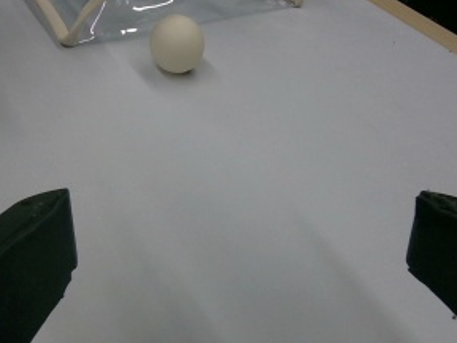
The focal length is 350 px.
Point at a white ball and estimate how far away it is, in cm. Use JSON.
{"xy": [176, 38], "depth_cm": 23.5}
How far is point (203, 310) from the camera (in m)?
0.157
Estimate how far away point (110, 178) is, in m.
0.195
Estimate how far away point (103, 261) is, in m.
0.165
